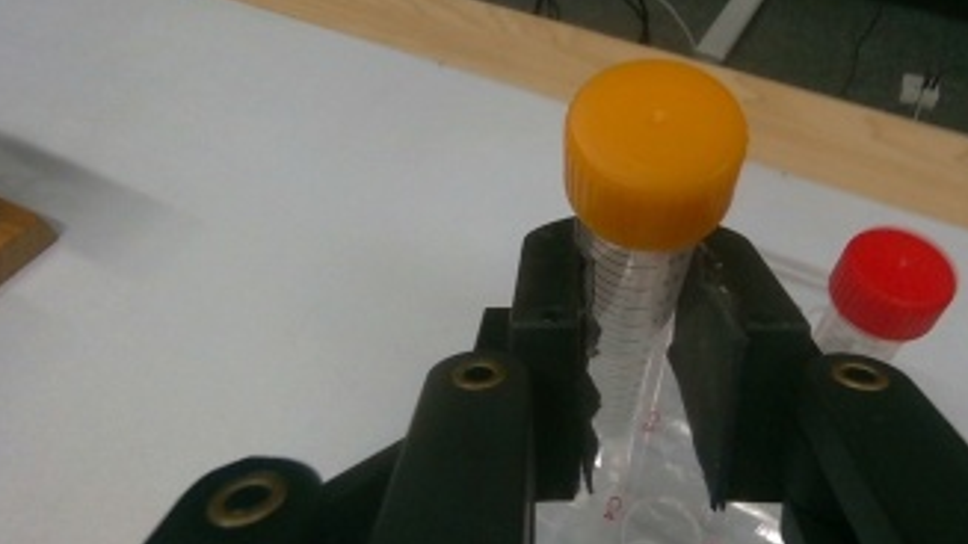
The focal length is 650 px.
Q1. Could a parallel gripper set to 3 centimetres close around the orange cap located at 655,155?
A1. Yep.

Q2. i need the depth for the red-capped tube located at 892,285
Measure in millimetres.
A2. 119 millimetres.

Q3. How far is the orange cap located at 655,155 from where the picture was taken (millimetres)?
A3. 57 millimetres.

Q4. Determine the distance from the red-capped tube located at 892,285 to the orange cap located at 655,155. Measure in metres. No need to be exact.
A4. 0.08 metres.

